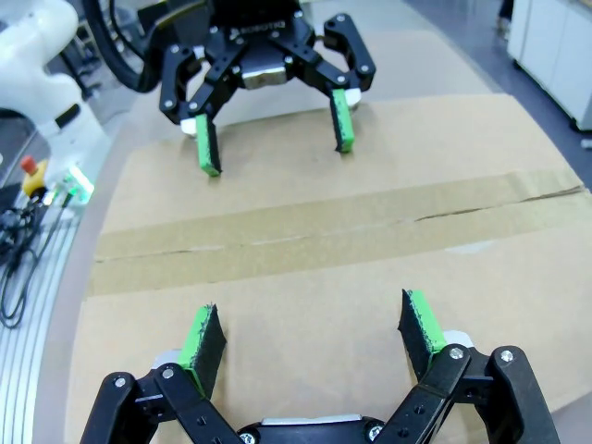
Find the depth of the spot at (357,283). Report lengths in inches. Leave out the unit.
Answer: 6.3
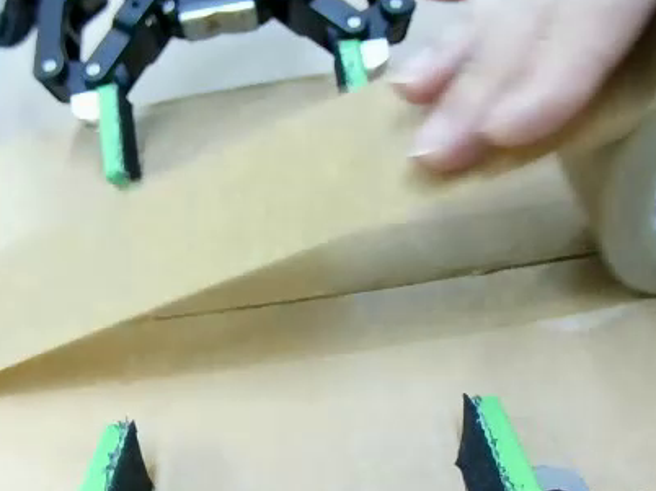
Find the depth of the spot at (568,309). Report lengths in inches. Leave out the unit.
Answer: 6.7
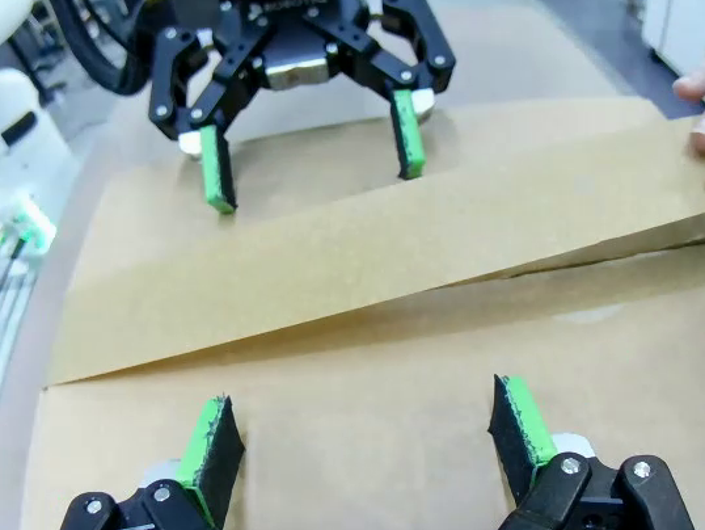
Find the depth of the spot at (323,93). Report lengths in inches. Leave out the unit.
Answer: 19.4
